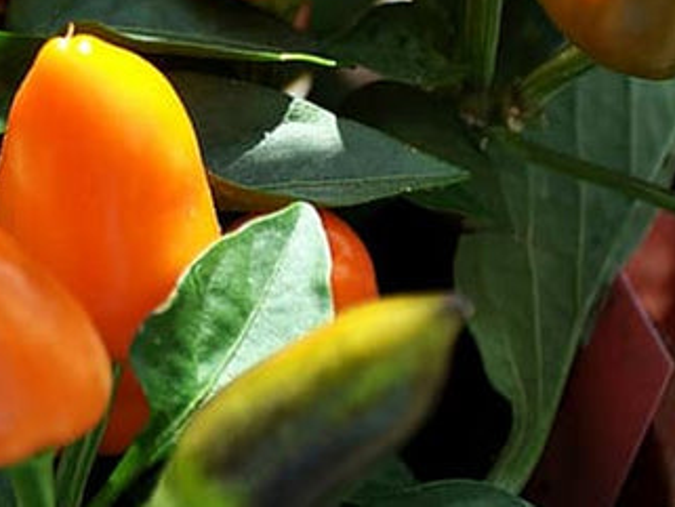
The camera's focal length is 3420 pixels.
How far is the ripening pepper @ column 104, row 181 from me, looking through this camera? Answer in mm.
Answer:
328 mm from the camera.
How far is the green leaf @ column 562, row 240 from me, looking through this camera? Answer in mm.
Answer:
404 mm from the camera.
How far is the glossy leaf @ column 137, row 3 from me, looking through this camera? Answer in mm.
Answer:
373 mm from the camera.
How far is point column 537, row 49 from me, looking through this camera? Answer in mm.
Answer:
394 mm from the camera.
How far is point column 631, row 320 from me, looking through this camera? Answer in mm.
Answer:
397 mm from the camera.
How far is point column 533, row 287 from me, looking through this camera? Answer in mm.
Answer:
399 mm from the camera.
